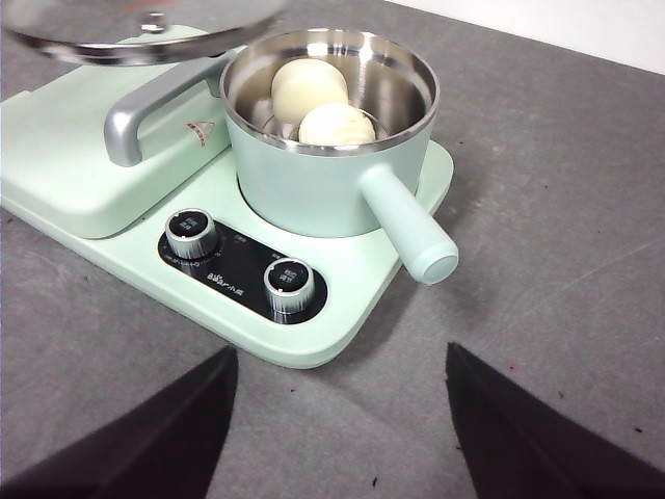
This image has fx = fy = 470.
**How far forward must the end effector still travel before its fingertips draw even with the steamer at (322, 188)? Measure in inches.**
8.0 in

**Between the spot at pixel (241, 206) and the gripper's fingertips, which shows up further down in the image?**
the gripper's fingertips

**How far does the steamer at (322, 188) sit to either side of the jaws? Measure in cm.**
left 1.3 cm

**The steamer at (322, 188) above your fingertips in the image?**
yes

